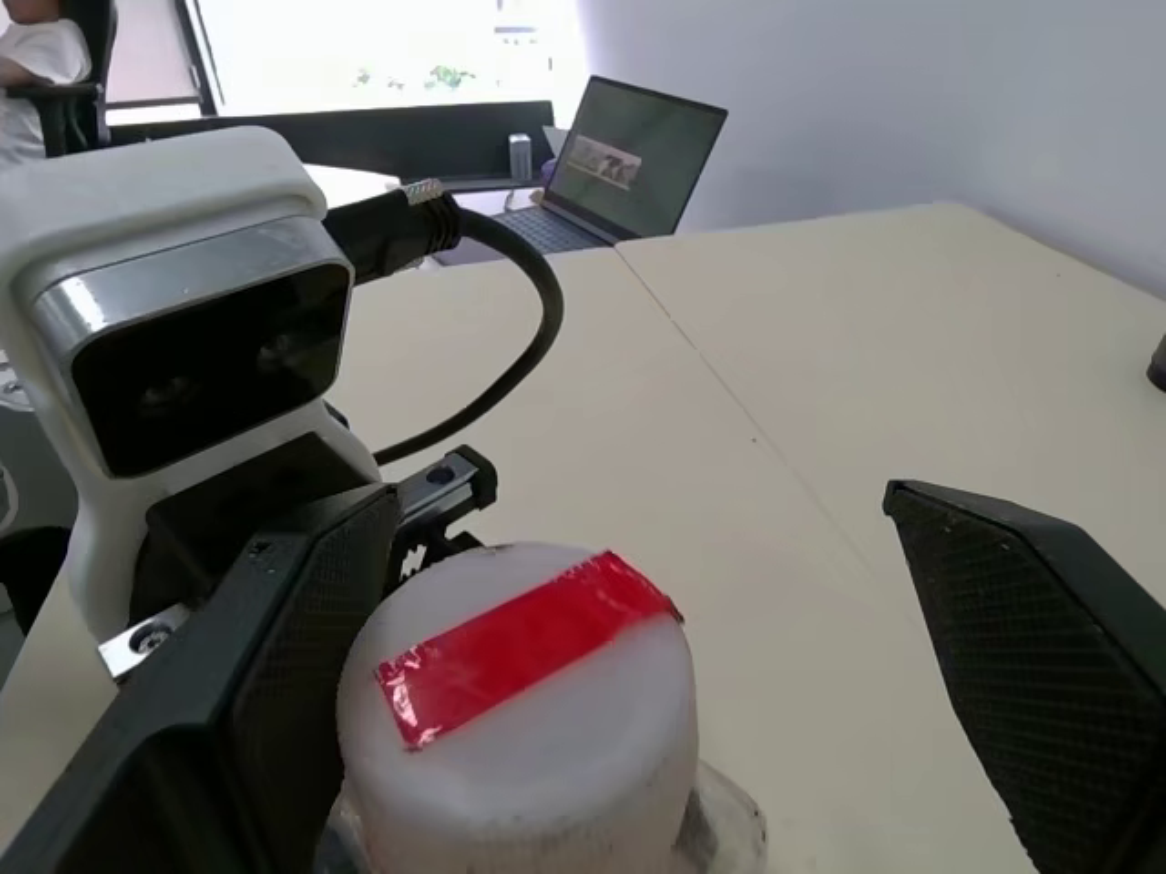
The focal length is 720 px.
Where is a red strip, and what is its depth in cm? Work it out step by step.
Position in the image: (476, 665)
Opposite edges: (392, 709), (650, 581)
Apparent size = √((650 - 392)² + (709 - 581)²) = 288 px
Physical size ≈ 3.5 cm
Distance from the camera = focal length · physical size / apparent size = 720 · 3.5 / 288 = 8.8 cm
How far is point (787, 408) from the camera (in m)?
0.46
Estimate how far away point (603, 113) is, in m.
1.05
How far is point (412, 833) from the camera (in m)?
0.07
